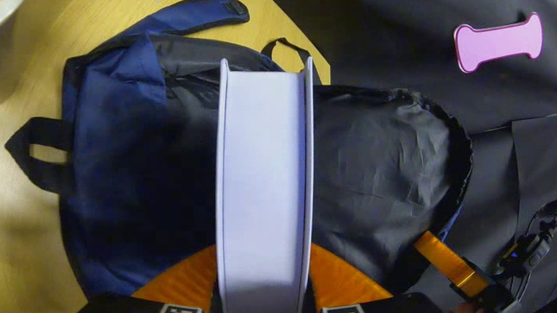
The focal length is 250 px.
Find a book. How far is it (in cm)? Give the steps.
Position in the image: (262, 184)
Endpoints: (216, 212), (312, 212)
Size in the image = 312 − 216 = 96 px
True size ≈ 3.8 cm
Depth = focal length × true size / size in the image = 250 × 3.8 / 96 = 9.9 cm
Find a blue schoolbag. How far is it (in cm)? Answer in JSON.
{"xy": [120, 153], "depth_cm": 18.7}
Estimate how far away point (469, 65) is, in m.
0.443
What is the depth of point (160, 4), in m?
0.259
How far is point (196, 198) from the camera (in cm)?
23.3
